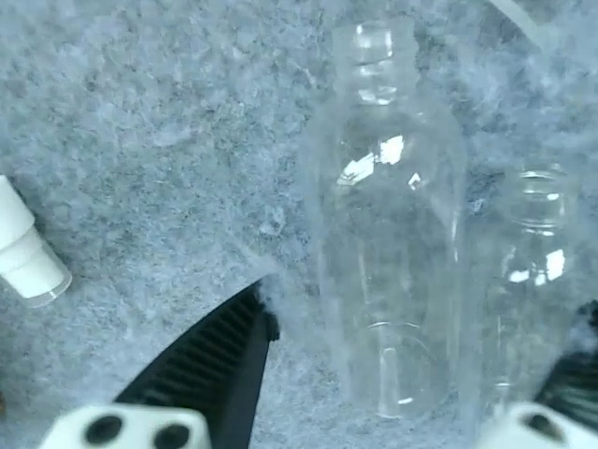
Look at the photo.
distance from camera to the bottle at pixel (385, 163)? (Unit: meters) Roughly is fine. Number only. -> 0.12
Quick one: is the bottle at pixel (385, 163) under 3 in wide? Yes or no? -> Yes.
